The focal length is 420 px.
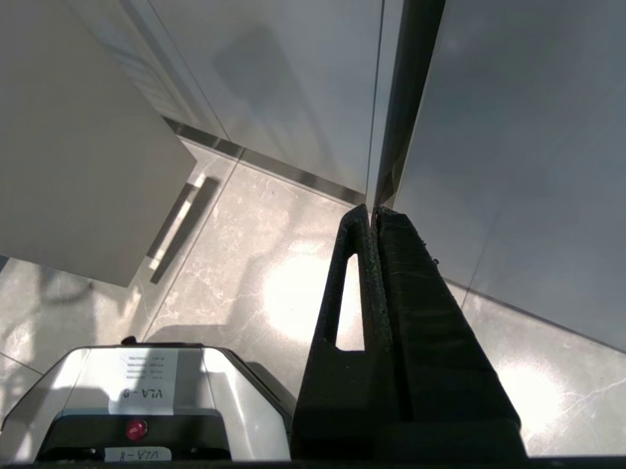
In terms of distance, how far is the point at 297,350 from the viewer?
0.842 meters

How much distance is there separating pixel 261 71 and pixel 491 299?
0.606 meters

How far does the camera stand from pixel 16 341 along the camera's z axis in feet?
2.954

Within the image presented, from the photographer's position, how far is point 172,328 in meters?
0.879

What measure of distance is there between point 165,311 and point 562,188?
770 millimetres

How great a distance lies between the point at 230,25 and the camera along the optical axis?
50.4cm

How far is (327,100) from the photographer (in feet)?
1.869

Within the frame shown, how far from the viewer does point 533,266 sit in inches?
21.89

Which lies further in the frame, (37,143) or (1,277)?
(1,277)

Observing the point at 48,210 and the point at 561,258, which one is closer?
the point at 561,258

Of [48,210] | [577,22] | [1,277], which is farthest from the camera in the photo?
[1,277]

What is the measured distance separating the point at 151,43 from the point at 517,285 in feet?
2.229

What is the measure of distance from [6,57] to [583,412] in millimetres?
1011

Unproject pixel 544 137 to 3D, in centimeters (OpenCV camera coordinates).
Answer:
(18.2, -7.6, 31.6)

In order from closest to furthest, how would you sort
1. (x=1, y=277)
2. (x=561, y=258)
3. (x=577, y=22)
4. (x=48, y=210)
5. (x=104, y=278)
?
(x=577, y=22), (x=561, y=258), (x=48, y=210), (x=104, y=278), (x=1, y=277)

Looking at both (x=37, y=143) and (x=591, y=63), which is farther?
(x=37, y=143)

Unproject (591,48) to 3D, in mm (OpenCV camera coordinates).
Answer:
(162, -108, 230)

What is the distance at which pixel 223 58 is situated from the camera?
0.587 meters

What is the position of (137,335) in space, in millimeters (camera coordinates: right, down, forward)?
(-357, 207, 885)

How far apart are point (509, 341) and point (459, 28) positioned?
0.705 m

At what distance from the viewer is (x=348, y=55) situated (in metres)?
0.466

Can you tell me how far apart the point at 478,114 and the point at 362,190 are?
1.552 ft

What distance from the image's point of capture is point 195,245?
2.993 ft
